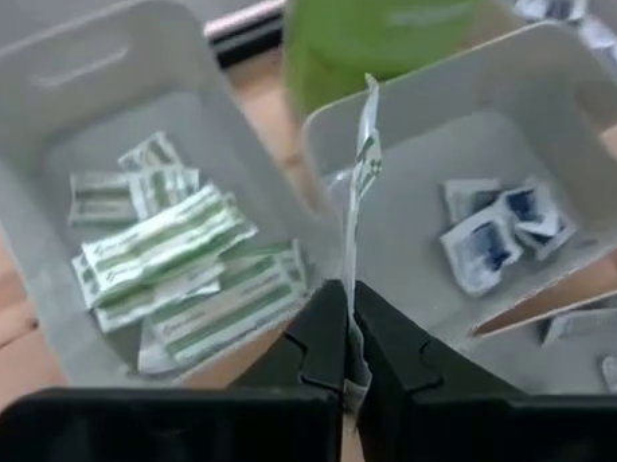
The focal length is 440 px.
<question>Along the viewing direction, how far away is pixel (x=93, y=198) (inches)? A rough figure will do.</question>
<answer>About 11 in.</answer>
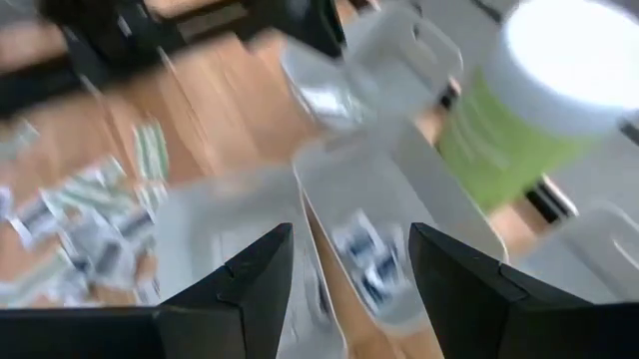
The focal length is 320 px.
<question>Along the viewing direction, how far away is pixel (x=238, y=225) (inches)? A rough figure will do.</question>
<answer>About 15 in.</answer>
